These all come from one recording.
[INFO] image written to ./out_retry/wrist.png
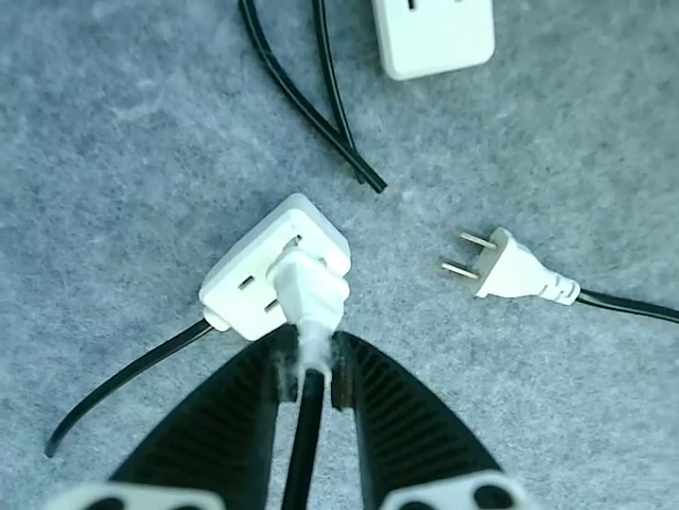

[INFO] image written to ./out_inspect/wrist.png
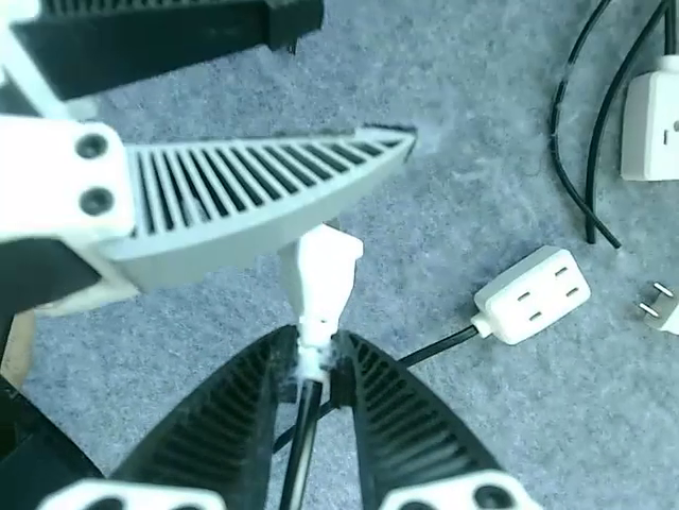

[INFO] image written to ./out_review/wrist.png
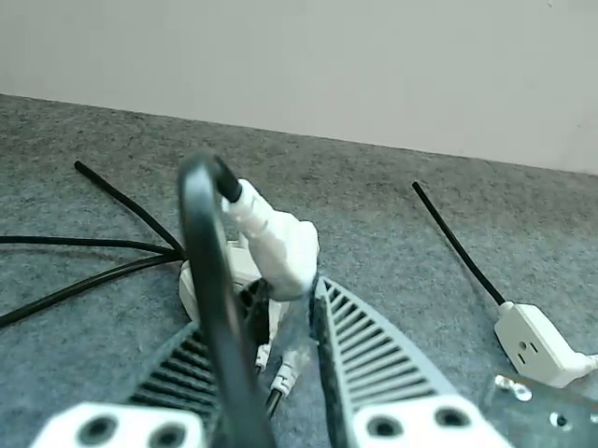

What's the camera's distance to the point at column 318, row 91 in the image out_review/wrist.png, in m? 0.376 m
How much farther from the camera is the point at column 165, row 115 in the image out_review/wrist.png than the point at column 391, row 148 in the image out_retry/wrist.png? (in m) 0.217 m
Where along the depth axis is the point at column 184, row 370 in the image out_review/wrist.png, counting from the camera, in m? 0.092 m
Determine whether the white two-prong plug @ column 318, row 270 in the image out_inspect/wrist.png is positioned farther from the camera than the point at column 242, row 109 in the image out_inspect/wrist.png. no
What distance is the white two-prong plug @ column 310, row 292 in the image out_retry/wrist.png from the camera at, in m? 0.127 m
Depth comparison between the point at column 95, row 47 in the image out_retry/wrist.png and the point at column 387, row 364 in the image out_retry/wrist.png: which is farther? the point at column 95, row 47 in the image out_retry/wrist.png
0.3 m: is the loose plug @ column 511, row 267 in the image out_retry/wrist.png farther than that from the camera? no
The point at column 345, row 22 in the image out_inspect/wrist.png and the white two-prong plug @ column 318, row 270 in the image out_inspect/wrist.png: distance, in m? 0.143 m
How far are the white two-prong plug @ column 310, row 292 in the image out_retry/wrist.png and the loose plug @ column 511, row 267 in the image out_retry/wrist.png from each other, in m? 0.073 m
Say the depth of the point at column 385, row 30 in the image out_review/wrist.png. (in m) 0.346 m
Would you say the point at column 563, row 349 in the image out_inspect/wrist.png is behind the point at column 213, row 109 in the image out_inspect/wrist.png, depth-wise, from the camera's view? yes
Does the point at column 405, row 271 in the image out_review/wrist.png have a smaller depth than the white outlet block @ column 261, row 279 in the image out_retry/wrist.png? no
